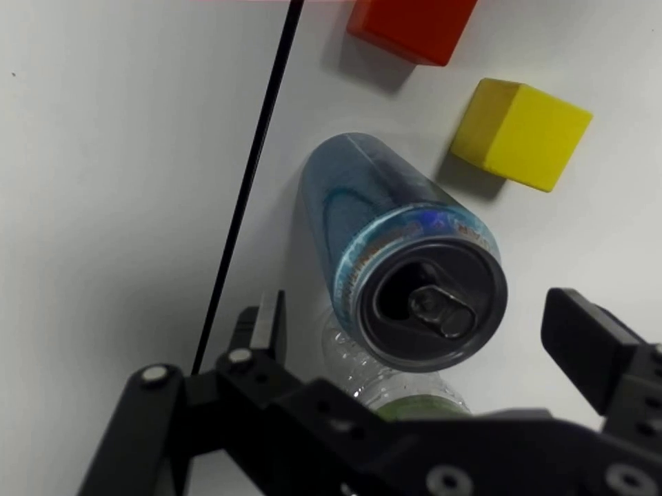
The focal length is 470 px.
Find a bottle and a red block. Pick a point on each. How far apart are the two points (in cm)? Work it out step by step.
Bottle: at (403, 395), depth ≈ 24.1 cm
Red block: at (415, 28), depth ≈ 23.7 cm
Gap in the image plane ≈ 18.6 cm
Depth gap = 24.1 − 23.7 = 0.4 cm
Distance = √(gap in the image plane² + depth gap²) = √(18.6² + 0.4²) = 18.6 cm
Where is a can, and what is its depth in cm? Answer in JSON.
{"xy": [405, 246], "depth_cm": 15.4}
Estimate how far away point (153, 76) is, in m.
0.277
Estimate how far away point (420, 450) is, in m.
0.077
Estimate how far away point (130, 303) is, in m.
0.333
